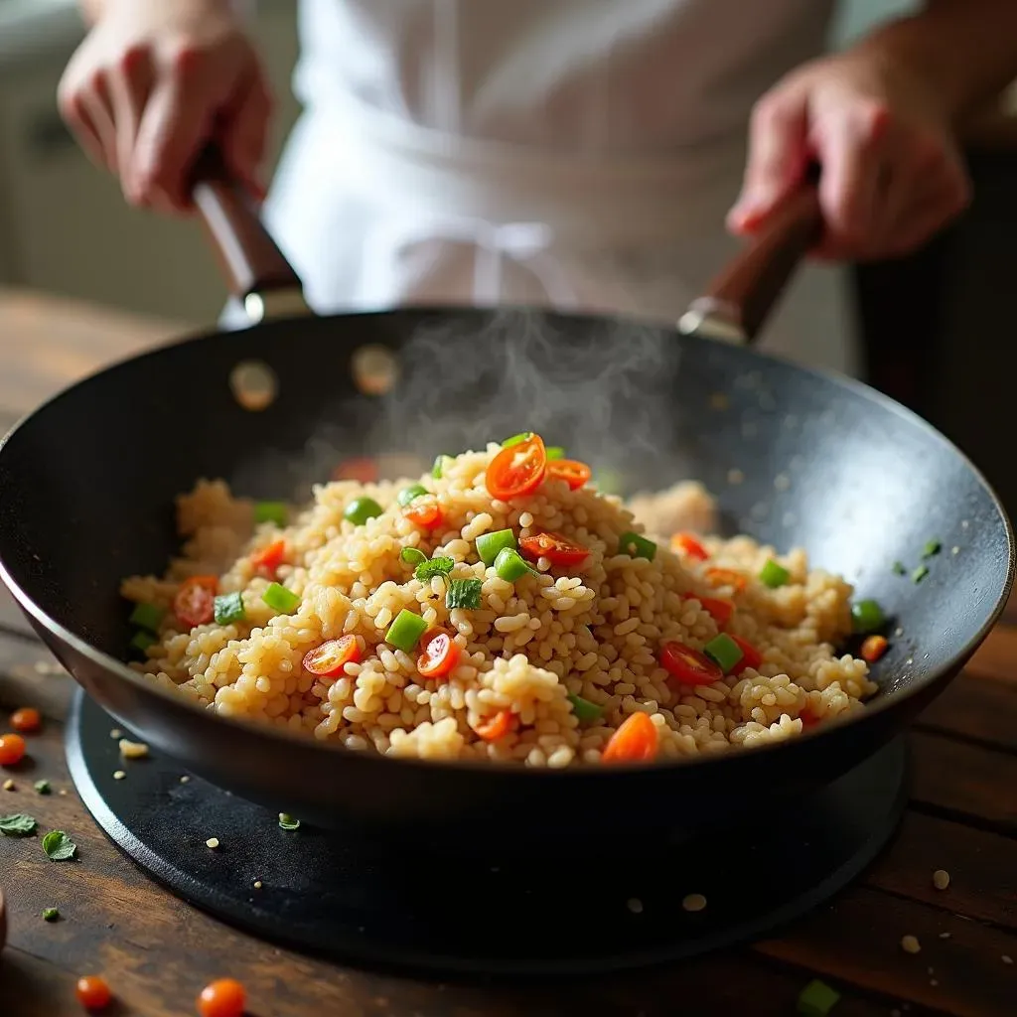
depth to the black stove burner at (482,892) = 24 inches
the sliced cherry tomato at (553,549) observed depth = 26 inches
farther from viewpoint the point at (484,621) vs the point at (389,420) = The point at (389,420)
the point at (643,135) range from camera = 37 inches
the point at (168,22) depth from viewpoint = 34 inches
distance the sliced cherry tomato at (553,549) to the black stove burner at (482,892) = 5 inches
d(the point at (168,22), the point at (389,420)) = 8 inches
